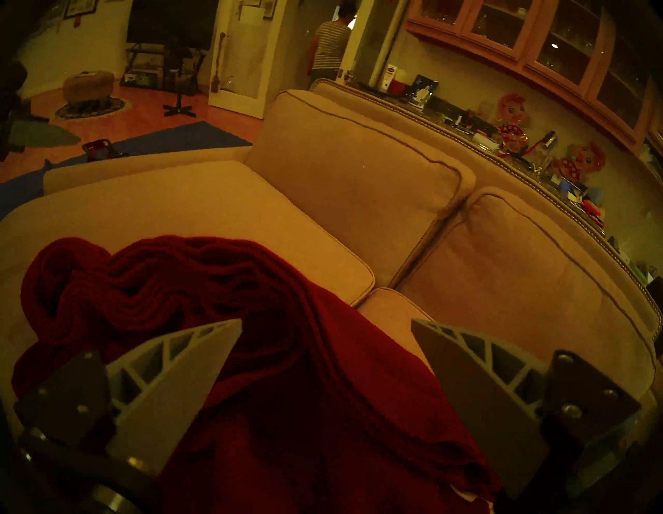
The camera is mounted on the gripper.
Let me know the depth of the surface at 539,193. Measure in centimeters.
around 57.1 centimeters
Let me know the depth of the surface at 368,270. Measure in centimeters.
around 54.1 centimeters
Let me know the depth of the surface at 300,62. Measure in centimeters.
around 305.3 centimeters
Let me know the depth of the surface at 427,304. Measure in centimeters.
around 53.2 centimeters
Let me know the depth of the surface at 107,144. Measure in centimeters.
around 128.6 centimeters
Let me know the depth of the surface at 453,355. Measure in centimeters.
around 8.2 centimeters
